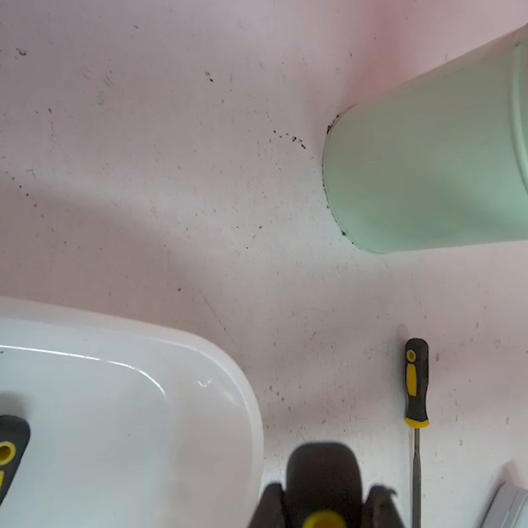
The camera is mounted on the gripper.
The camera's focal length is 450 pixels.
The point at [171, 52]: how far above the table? 0.0 centimeters
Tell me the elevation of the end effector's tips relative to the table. 15.5 centimeters
